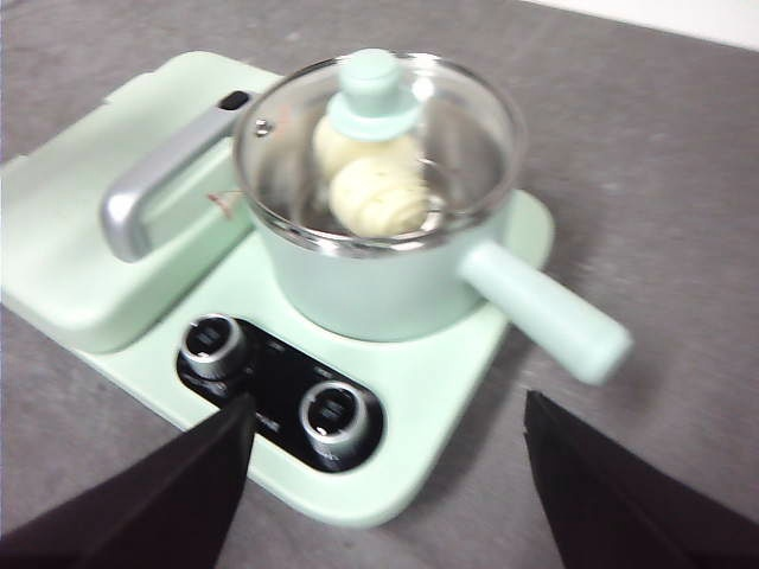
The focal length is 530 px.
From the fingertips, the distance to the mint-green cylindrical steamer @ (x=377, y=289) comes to 15.2 cm.
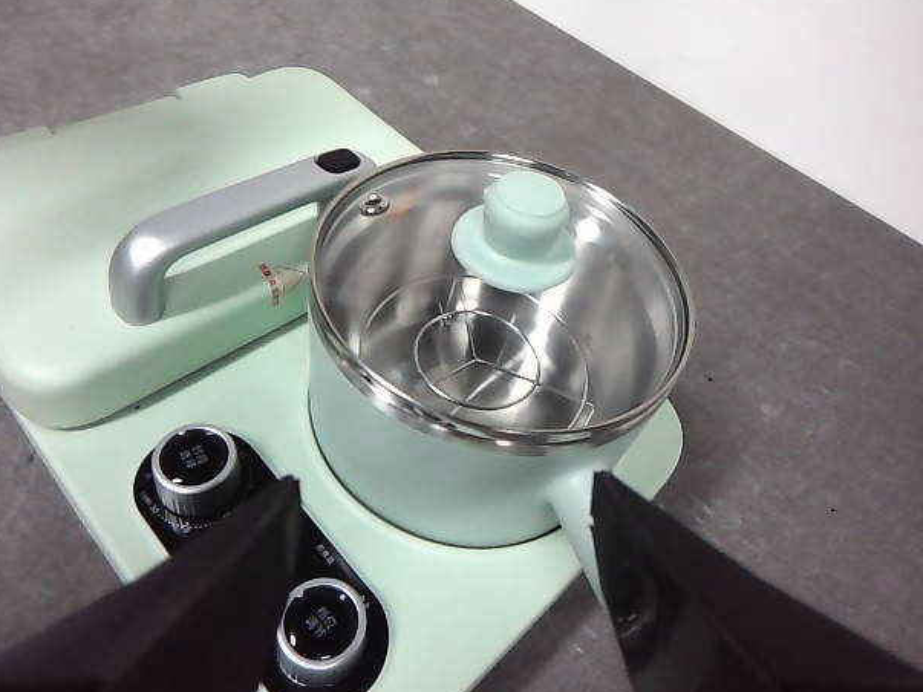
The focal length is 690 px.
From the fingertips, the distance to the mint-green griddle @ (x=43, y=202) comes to 30.5 cm.
